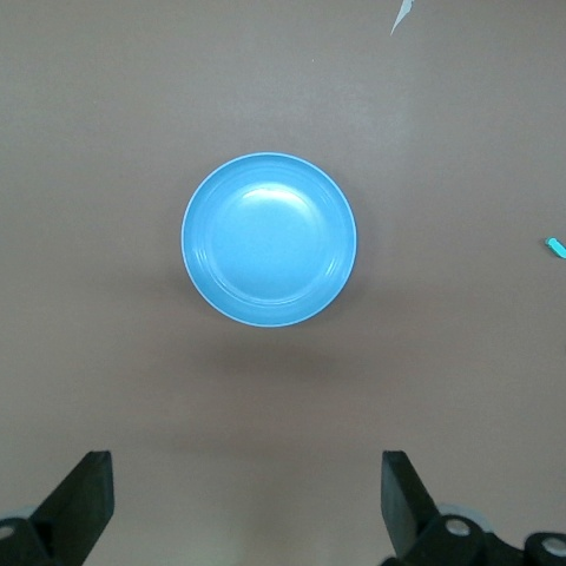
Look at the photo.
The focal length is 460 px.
The span of the blue plate from edge to edge is 20 centimeters.
From where the picture was taken, the blue plate is about 53 centimeters away.
